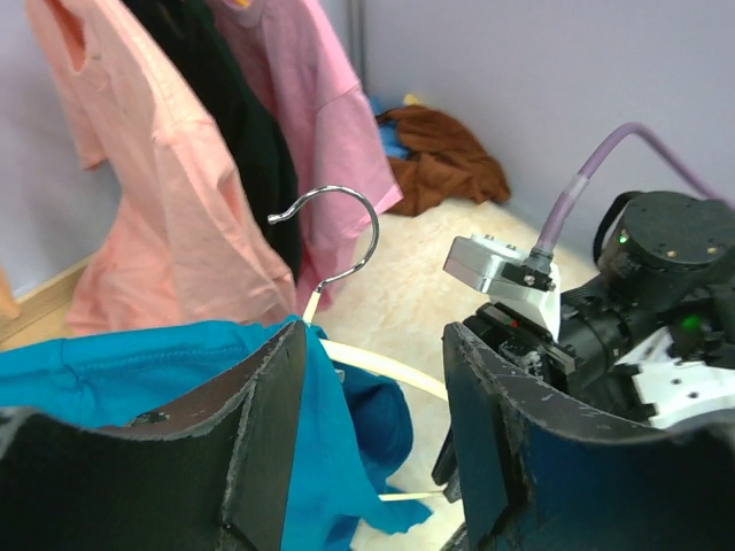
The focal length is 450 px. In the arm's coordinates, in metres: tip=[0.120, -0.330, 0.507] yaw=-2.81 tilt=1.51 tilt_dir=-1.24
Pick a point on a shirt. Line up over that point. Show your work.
Shirt: pixel (185, 255)
Where the gripper would land: (382, 531)
Error right in the picture ≈ -0.170 m
Error up in the picture ≈ 0.171 m
Picture right, in the arm's axes = (cos(yaw), sin(yaw)) = (cos(-2.81), sin(-2.81)) = (-0.946, -0.326)
Picture up, in the arm's axes = (-sin(yaw), cos(yaw)) = (0.326, -0.946)
Move = error right × picture right + error up × picture up = -0.170 × (-0.946, -0.326) + 0.171 × (0.326, -0.946) = (0.217, -0.106) m
New position = tip + move = (0.120, -0.330) + (0.217, -0.106) = (0.337, -0.436) m
Length of the move = √(0.217² + (-0.106)²) = 0.242 m
Lined up to begin with (within 0.02 m)? 0.242 ≥ 0.02, so no
